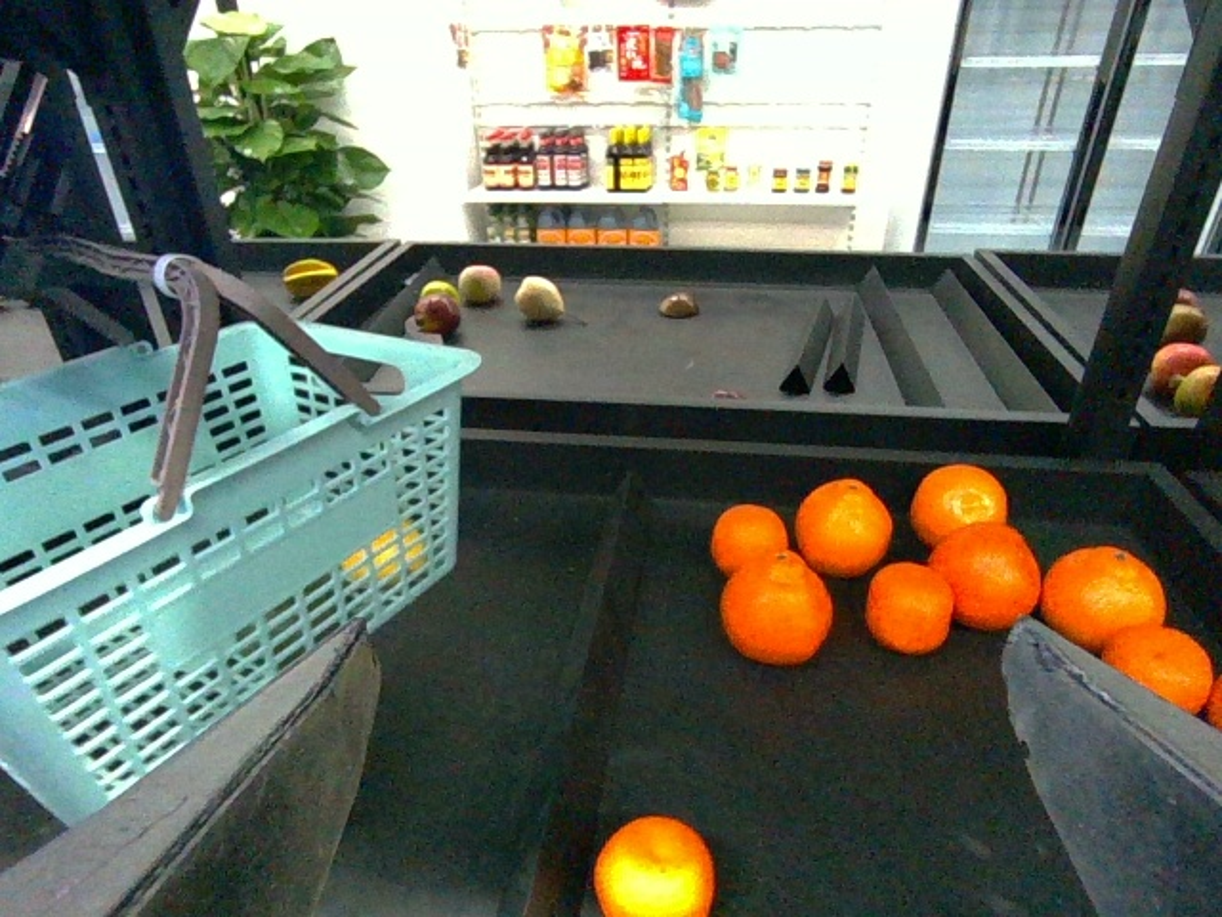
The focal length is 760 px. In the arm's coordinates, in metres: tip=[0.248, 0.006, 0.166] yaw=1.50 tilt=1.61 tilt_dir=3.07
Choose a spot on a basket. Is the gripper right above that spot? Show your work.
Basket: pixel (193, 554)
Where the gripper would land: below the picture
Error right in the picture ≈ -0.238 m
Error up in the picture ≈ 0.257 m
Picture right, in the arm's axes = (cos(yaw), sin(yaw)) = (cos(1.50), sin(1.50)) = (0.071, 0.997)
Picture up, in the arm's axes = (-sin(yaw), cos(yaw)) = (-0.997, 0.071)
Move = error right × picture right + error up × picture up = -0.238 × (0.071, 0.997) + 0.257 × (-0.997, 0.071) = (-0.273, -0.219) m
New position = tip + move = (0.248, 0.006) + (-0.273, -0.219) = (-0.025, -0.213) m
Distance to move = √((-0.273)² + (-0.219)²) = 0.350 m
Lined up (within 0.02 m)? 0.350 ≥ 0.02, so no
